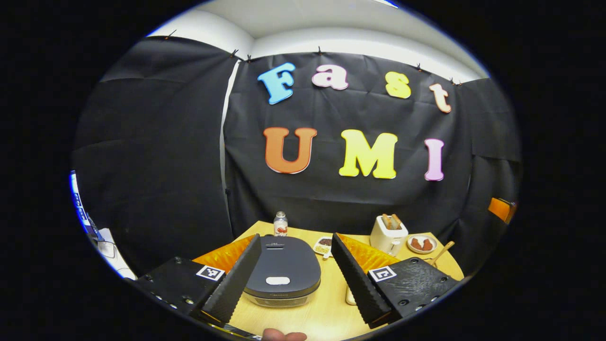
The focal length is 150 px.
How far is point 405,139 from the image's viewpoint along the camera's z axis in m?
0.723

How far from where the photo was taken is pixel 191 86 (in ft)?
1.803

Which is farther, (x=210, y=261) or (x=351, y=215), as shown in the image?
(x=351, y=215)

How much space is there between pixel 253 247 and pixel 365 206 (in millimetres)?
806

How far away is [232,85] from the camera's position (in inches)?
32.91

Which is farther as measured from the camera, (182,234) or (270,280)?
(182,234)

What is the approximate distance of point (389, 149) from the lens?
2.506ft

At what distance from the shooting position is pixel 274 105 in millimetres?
869

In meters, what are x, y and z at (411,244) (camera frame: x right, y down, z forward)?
(0.561, 0.423, 0.545)

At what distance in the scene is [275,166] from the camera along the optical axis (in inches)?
35.47

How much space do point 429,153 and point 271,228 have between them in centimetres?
106.8

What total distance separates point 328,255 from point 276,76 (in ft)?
3.964

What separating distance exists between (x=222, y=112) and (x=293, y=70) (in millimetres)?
574

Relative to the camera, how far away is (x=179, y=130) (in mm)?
578

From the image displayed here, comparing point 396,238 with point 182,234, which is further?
point 182,234

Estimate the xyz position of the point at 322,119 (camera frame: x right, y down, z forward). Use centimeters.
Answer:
(11.7, -35.8, 84.1)

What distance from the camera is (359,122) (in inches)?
31.39

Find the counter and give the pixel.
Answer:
[326,312]

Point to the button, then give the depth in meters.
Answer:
[278, 280], 0.231 meters
